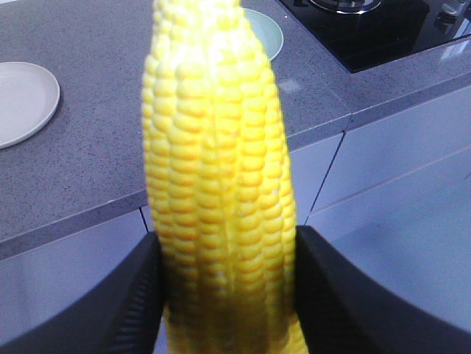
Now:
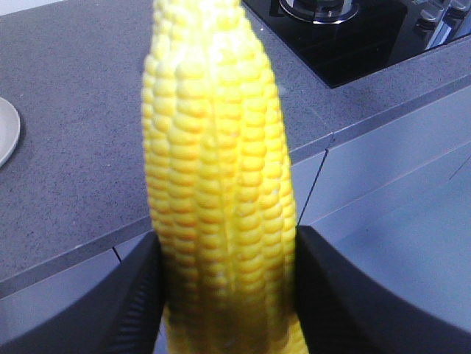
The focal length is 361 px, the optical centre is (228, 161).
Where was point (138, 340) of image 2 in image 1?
on the gripper
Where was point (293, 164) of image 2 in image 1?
[311, 142]
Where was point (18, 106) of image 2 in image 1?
[57, 76]
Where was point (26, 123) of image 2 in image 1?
[63, 92]
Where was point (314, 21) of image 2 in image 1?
[337, 11]
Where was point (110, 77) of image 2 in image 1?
[142, 54]
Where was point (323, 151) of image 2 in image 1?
[340, 133]
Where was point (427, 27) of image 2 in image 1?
[448, 20]
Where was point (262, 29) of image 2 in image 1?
[286, 16]
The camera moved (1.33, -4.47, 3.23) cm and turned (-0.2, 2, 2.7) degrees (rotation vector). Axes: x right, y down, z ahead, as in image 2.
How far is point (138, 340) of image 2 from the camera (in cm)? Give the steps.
Match in image 1: it moves with the camera, so can't triangulate
Estimated depth ≈ 6.1 cm
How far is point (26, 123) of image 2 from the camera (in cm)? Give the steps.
Match in image 1: (63, 92)
Lens distortion: small
Without the rotation = (63, 92) rotated by (0.2, -2, -2.7) degrees = (44, 98)
Parallax in y = 98 - 123 = -25 px
Pixels from centre = 98 - 161 = -63 px
Depth = (focal length * move down - pixels from centre * move ahead) / parallax = (361 * (-4.47) - (-63) * 3.23) / (-25) = (-1613.67 - (-203.49)) / (-25) = -1410.18 / (-25) = 56.4 cm
